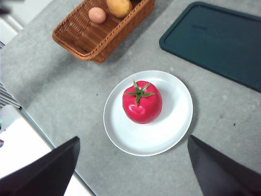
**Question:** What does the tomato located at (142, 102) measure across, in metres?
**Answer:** 0.075 m

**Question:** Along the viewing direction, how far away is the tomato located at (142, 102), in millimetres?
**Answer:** 333 mm

